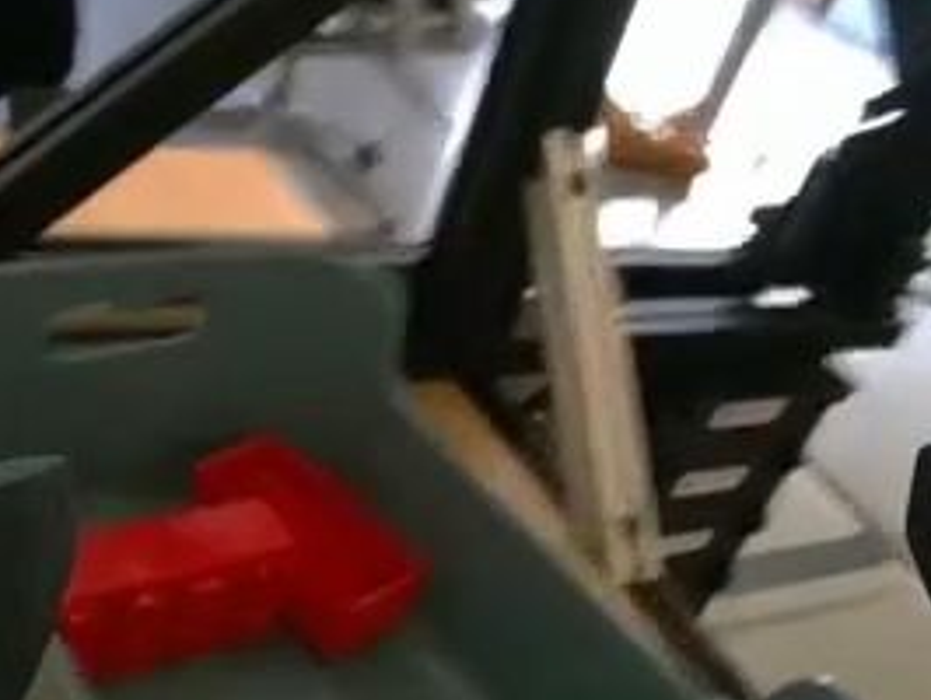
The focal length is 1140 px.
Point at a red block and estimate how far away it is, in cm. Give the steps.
Position in the image: (351, 575)
Edge pixels: (225, 450), (389, 632)
Size in the image = √((389 - 225)² + (632 - 450)²) = 245 px
Physical size ≈ 6.7 cm
Depth = focal length × physical size / size in the image = 1140 × 6.7 / 245 = 31.2 cm
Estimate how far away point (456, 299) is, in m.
0.412
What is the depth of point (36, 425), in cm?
28.6
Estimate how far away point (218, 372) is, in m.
0.315
